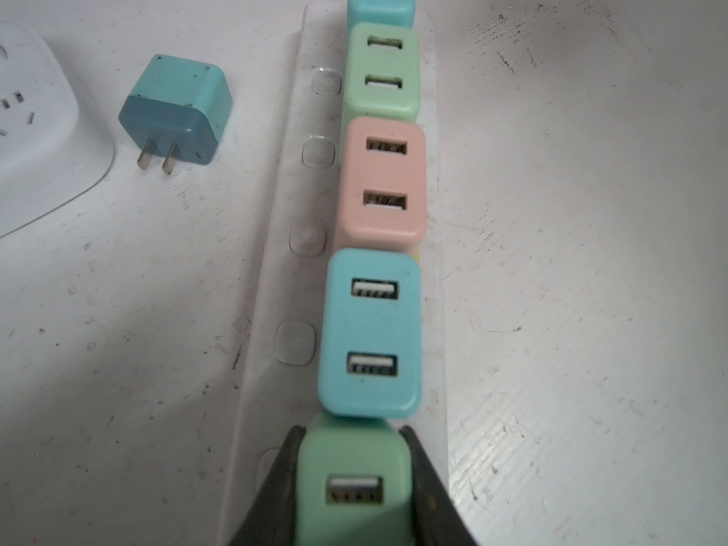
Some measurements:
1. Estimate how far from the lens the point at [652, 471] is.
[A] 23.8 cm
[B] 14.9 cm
B
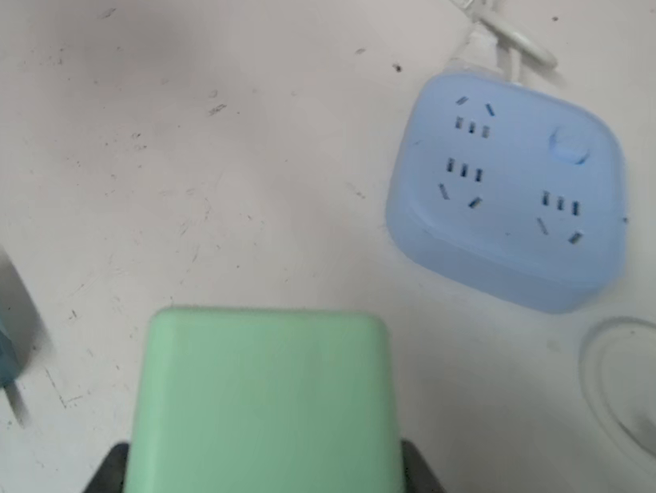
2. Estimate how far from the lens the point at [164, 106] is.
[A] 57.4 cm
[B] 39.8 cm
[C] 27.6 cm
C
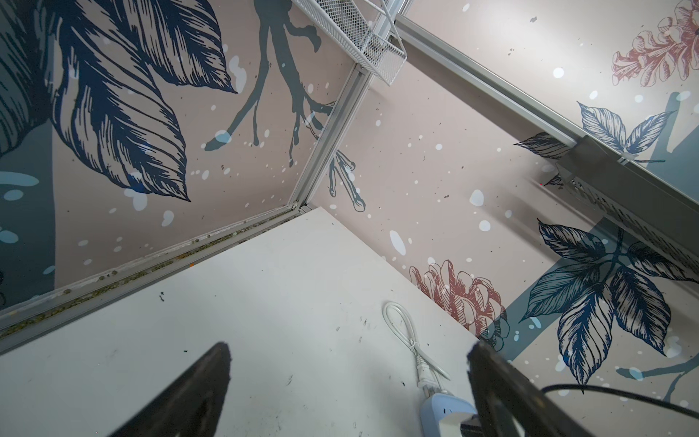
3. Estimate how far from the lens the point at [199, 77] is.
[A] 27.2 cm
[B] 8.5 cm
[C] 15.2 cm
A
